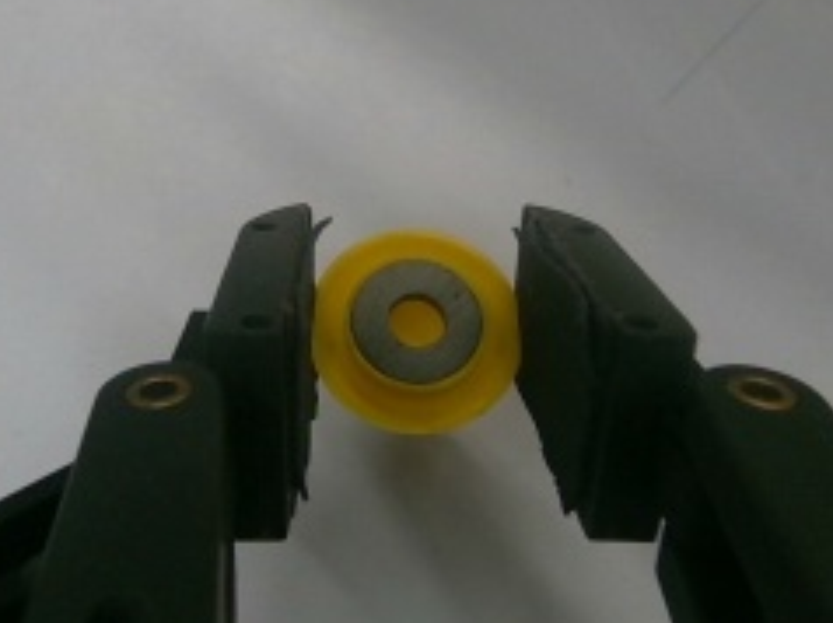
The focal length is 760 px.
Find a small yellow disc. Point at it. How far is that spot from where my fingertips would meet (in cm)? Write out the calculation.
Where the fingertips would meet: at (416, 296), depth ≈ 11.2 cm
Small yellow disc: at (414, 341), depth ≈ 8.9 cm
Forward = object depth - fingertip depth = 8.9 - 11.2 = -2.3 cm
Right of the fingertips ≈ -0.2 cm
Down from the fingertips ≈ 0.4 cm
Total distance = √(forward² + right² + down²) = √((-2.3)² + (-0.2)² + 0.4²) = 2.3 cm
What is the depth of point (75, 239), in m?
0.148
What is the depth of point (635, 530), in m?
0.077
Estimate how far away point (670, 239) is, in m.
0.144
